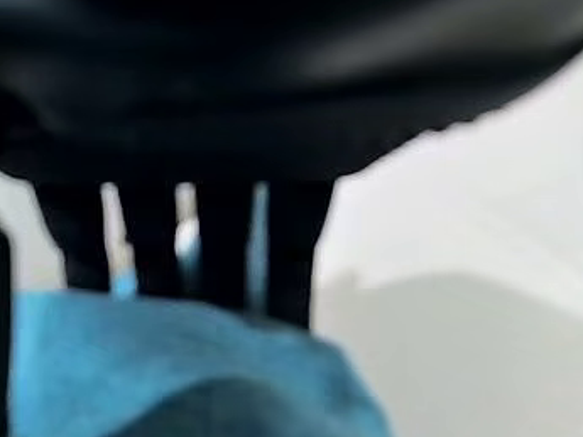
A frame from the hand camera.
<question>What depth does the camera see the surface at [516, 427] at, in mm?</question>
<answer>About 216 mm.</answer>
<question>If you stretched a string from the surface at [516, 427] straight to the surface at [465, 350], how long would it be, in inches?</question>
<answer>About 1.5 in.</answer>
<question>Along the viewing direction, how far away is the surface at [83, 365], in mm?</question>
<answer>About 97 mm.</answer>
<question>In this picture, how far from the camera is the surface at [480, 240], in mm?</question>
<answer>About 275 mm.</answer>
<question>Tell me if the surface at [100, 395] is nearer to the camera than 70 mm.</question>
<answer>No.</answer>
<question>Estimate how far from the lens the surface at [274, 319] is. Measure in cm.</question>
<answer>About 13.3 cm.</answer>
